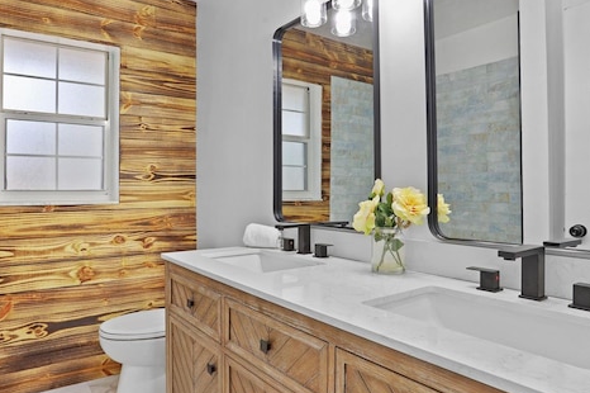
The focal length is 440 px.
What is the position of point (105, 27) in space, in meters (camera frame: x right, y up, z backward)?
(-1.18, 1.05, -2.65)

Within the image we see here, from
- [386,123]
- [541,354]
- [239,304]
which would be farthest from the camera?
[386,123]

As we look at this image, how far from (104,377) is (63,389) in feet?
0.78

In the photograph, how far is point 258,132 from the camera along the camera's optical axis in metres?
2.41

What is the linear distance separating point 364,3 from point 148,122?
5.31ft

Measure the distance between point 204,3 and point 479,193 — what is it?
7.52ft

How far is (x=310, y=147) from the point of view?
2109 mm

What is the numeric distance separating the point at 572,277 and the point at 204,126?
2280 millimetres

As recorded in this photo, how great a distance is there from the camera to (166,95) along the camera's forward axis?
290 centimetres

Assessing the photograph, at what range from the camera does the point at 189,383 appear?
1.71 meters

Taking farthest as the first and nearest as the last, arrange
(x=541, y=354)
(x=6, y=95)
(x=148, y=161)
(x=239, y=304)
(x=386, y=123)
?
(x=148, y=161) → (x=6, y=95) → (x=386, y=123) → (x=239, y=304) → (x=541, y=354)

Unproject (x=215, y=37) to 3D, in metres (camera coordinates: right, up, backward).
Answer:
(-0.51, 1.02, -2.80)

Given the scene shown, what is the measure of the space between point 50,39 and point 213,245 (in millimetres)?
1576

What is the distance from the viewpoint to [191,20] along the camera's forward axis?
3.00 meters

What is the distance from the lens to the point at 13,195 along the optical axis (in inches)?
93.8

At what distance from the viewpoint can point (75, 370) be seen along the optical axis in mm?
2540

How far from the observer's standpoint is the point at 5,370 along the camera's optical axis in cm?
233

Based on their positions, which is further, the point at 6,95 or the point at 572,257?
the point at 6,95

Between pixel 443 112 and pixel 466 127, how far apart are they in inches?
4.2

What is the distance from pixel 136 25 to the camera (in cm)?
276

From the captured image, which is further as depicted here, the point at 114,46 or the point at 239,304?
the point at 114,46

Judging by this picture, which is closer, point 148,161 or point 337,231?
point 337,231

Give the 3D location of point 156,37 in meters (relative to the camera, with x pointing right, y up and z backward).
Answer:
(-0.92, 1.05, -2.85)
